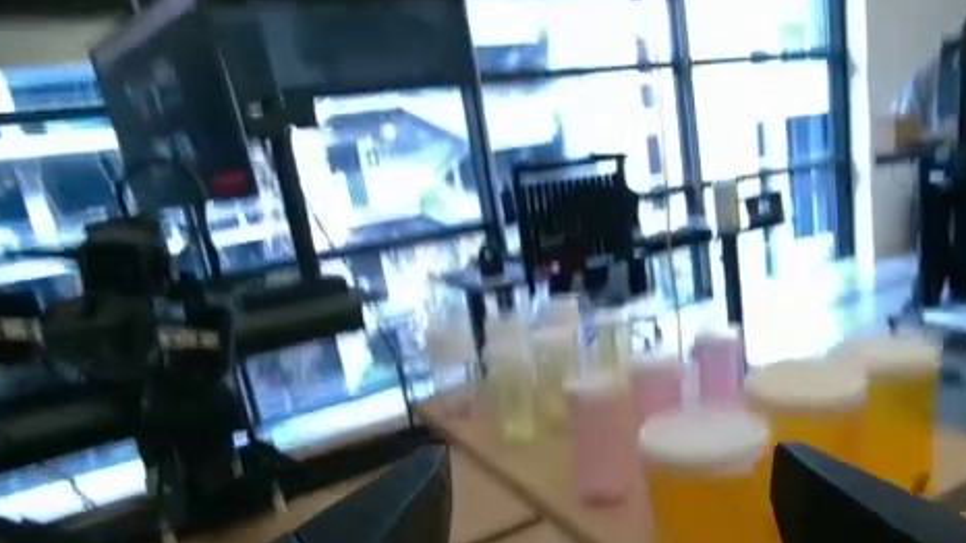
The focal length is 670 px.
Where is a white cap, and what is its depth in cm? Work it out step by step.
Location: (801, 384)
Opposite edges: (745, 386), (865, 386)
Span in the image = 865 − 745 = 120 px
Physical span ≈ 4.4 cm
Distance = focal length × physical span ÷ span in the image = 670 × 4.4 ÷ 120 = 24.6 cm
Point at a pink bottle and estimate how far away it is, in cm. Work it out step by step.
Location: (602, 436)
Opposite edges: (594, 375), (610, 503)
Span in the image = √((610 − 594)² + (503 − 375)²) = 129 px
Physical span ≈ 6.4 cm
Distance = focal length × physical span ÷ span in the image = 670 × 6.4 ÷ 129 = 33.2 cm
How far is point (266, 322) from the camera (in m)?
1.058
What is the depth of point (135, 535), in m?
0.670
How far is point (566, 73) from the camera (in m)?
3.832
